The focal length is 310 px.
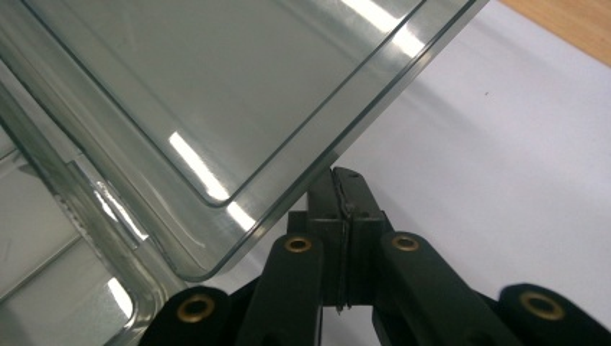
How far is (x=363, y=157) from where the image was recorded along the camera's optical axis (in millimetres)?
121

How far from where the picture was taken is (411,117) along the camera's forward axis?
0.418 ft

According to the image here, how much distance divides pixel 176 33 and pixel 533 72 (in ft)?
0.49

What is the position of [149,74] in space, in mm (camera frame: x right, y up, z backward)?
(-57, 37, -114)

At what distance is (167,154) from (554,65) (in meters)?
0.16

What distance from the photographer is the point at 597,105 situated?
0.424 ft

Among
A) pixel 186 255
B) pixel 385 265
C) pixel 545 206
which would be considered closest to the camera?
pixel 385 265

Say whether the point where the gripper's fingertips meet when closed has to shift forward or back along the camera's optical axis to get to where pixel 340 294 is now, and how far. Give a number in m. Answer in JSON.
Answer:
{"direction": "back", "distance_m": 0.035}

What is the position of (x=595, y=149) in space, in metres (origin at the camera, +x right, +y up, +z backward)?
(0.114, 0.010, -0.122)

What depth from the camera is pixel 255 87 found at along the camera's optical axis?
0.11 metres

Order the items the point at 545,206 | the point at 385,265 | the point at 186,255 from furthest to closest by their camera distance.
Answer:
the point at 545,206 > the point at 186,255 > the point at 385,265

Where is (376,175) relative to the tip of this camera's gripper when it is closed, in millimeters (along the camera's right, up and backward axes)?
(18, 8, -6)

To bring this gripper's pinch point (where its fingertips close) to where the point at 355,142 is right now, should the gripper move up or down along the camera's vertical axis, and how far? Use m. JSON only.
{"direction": "up", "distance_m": 0.020}

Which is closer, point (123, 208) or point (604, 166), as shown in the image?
point (123, 208)

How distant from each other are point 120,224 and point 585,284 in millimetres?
152

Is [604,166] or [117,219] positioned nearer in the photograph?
[117,219]

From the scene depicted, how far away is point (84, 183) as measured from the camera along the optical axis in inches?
3.88

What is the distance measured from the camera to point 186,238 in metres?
0.09

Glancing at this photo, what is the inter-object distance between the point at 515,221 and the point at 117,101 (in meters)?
0.15

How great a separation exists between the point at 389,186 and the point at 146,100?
0.305 ft

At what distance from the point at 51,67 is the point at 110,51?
0.075 ft

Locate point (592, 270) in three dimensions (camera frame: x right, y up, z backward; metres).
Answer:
(0.098, -0.033, -0.105)

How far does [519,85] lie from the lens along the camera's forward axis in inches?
5.21

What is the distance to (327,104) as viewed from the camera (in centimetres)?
10.4

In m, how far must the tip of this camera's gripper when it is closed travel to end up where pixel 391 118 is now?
0.04

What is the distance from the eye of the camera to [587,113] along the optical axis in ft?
0.42
